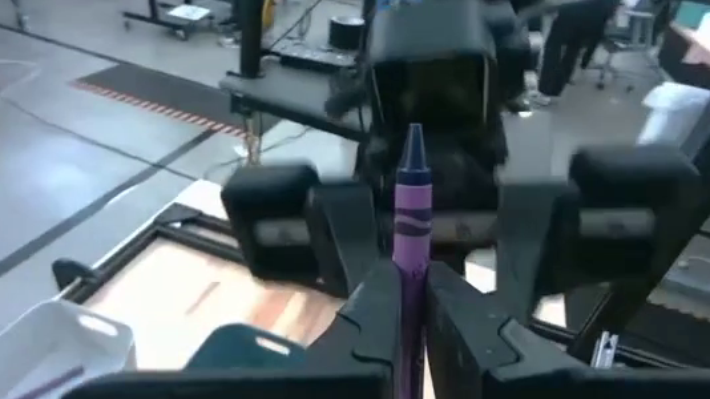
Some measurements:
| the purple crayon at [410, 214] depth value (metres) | 0.10 |
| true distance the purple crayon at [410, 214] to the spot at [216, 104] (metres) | 3.25 |
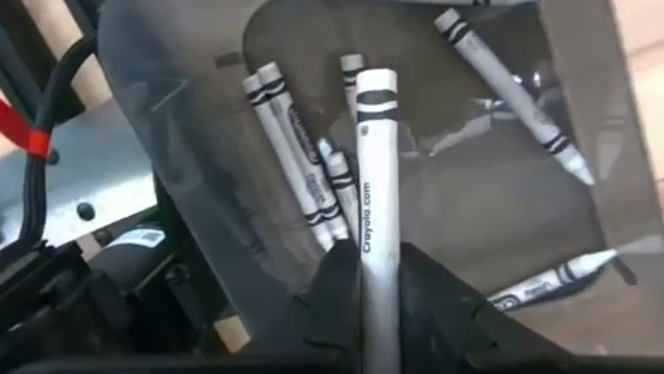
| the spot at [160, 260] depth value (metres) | 0.18 |
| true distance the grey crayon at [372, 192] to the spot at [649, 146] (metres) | 0.16 |
